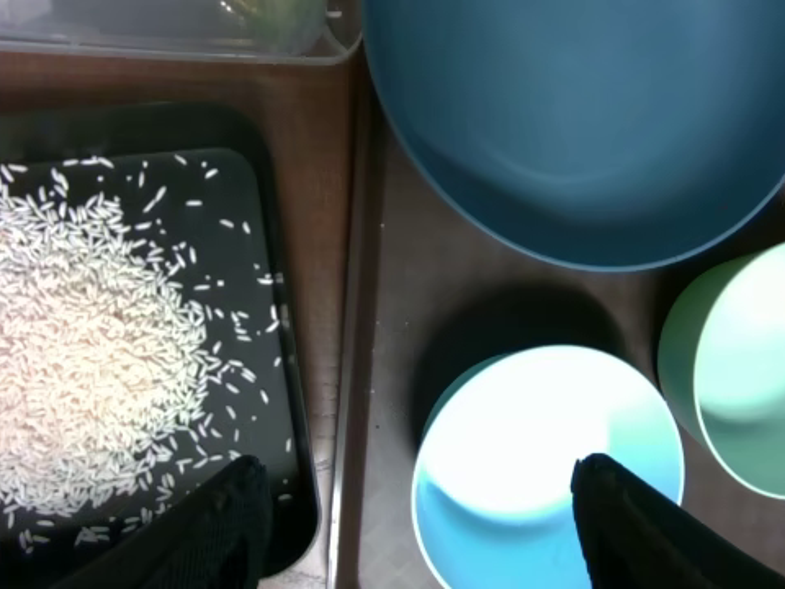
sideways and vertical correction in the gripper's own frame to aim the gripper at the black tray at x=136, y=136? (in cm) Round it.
12 centimeters to the left, then 3 centimeters up
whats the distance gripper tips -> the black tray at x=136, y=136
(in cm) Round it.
20 centimeters
